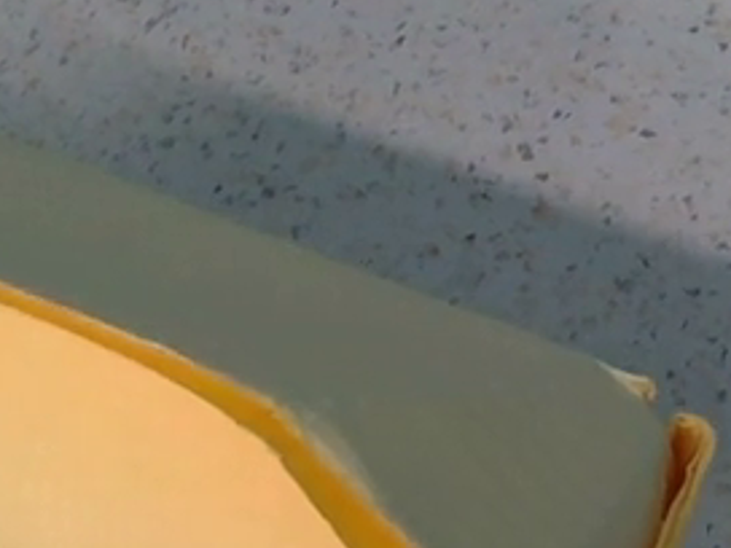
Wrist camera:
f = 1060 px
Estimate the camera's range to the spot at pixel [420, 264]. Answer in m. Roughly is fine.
0.23 m, roughly.
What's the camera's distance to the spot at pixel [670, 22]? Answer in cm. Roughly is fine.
25 cm or so.
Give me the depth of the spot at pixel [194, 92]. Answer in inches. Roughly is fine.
The camera is 10 in from the spot at pixel [194, 92].
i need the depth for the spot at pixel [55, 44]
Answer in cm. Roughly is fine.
The depth is 28 cm.
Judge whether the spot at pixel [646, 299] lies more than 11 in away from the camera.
no
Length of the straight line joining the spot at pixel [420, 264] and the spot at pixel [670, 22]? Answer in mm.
~88 mm
